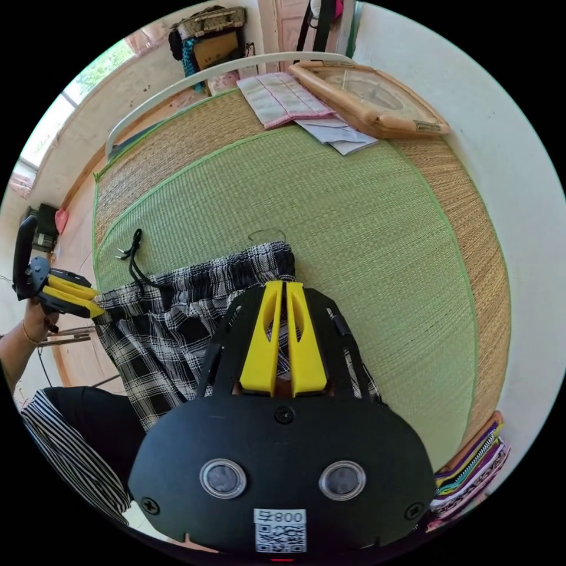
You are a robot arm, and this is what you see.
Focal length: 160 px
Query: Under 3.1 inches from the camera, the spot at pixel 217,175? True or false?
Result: False
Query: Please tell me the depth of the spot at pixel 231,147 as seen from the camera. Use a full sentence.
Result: By my estimate, the spot at pixel 231,147 is 7.5 inches from the camera.
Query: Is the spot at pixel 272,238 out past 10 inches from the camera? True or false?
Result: False
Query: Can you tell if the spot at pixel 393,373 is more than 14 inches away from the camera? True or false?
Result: False
